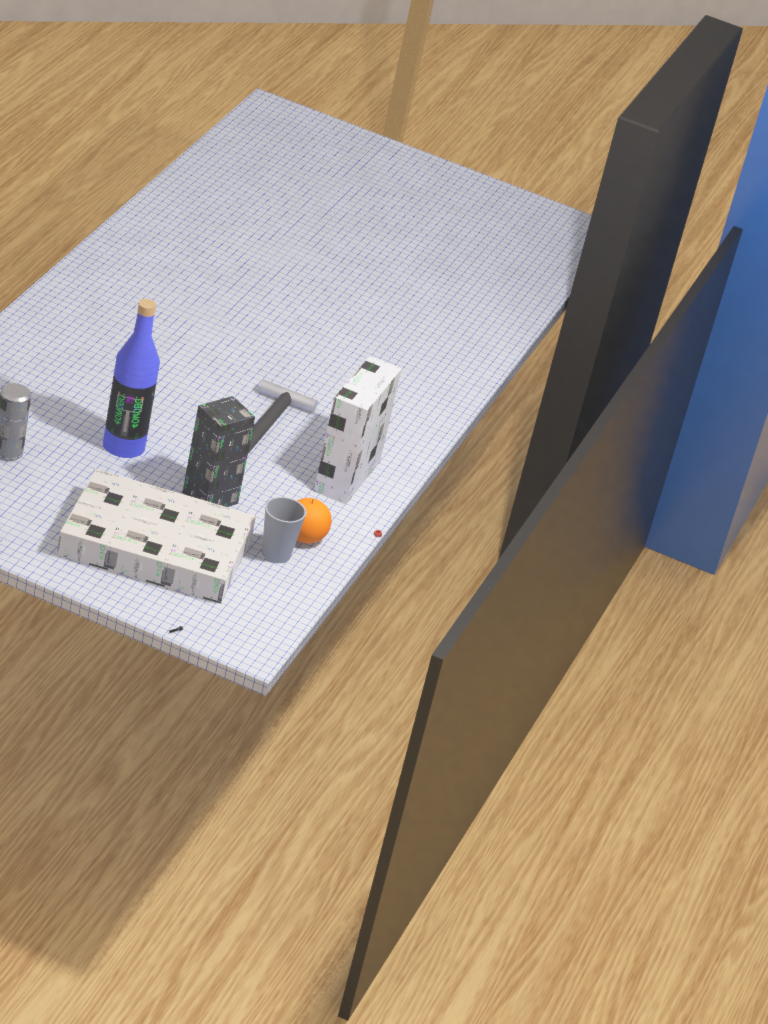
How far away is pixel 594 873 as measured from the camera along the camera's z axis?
5.198 m

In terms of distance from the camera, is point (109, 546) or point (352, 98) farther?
point (352, 98)

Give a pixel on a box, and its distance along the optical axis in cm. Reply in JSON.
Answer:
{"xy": [219, 452], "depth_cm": 473.8}

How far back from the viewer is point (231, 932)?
4898 mm

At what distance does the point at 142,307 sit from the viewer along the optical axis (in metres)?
4.741

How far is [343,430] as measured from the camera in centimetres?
483.2

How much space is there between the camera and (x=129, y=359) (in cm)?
478.6

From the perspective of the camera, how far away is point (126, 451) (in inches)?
192.49

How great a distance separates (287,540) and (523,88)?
3276 millimetres

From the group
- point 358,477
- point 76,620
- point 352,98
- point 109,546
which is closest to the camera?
point 109,546

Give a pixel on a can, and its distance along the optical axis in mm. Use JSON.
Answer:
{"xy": [13, 420], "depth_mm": 4770}

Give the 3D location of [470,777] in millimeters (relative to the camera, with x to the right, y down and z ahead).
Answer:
(156, 478, 5013)

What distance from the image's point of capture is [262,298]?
5.401m

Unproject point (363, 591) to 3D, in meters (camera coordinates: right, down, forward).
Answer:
(-0.042, 0.164, 5.750)

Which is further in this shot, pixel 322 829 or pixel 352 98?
pixel 352 98

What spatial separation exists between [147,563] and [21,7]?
10.543 feet

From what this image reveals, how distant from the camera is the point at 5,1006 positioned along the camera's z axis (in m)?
4.661

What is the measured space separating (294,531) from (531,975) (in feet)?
3.051

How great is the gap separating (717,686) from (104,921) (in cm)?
149.8
